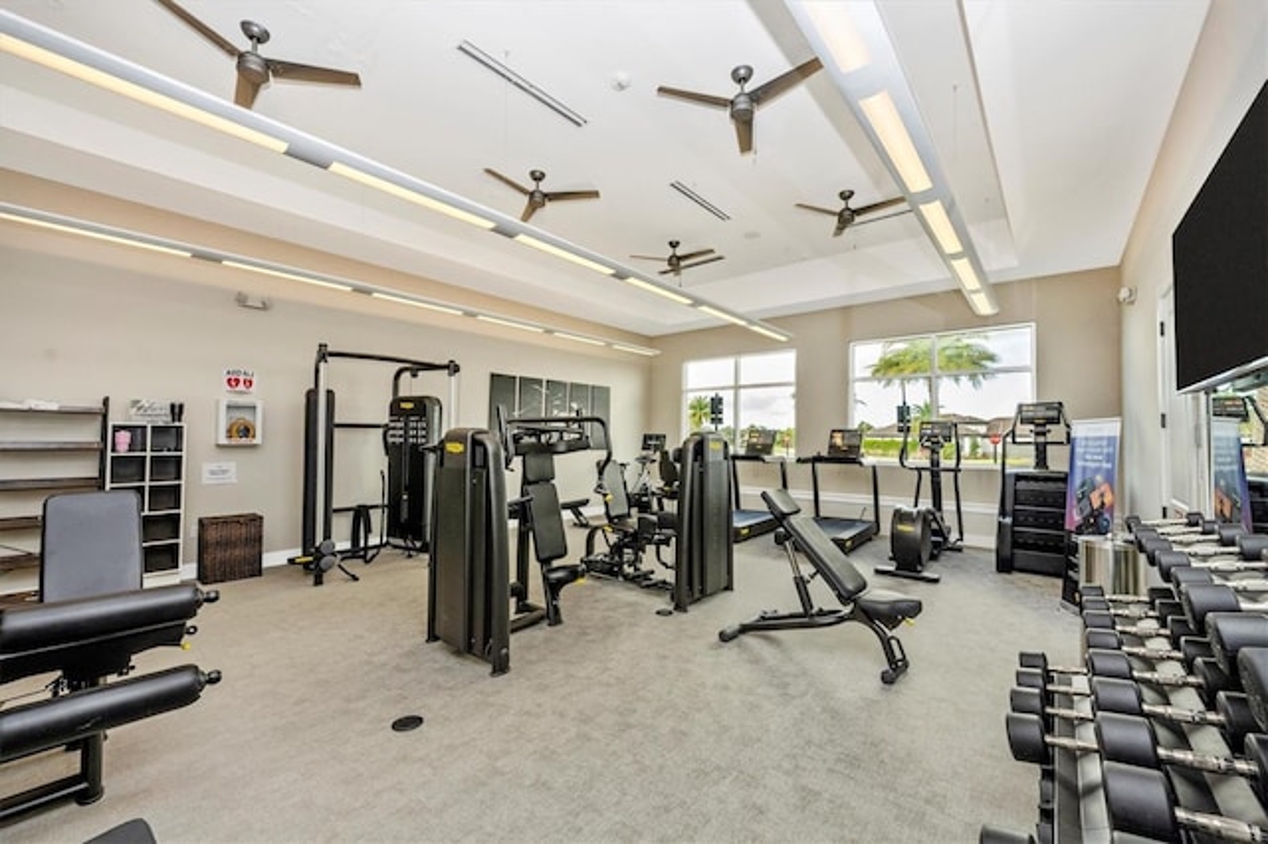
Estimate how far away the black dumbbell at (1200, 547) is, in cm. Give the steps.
Edges: (1135, 543), (1267, 545)
True size ≈ 40.5 cm
Size in the image = sqrt((1267 - 1135)^2 + (545 - 543)^2) = 132 px
Focal length ≈ 530 px
Distance = focal length * true size / size in the image = 530 * 40.5 / 132 = 162.6 cm
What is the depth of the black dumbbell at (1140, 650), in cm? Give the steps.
Edges: (1083, 642), (1212, 651)
True size ≈ 28.6 cm
Size in the image = sqrt((1212 - 1083)^2 + (651 - 642)^2) = 129 px
Distance = focal length * true size / size in the image = 530 * 28.6 / 129 = 117.5 cm
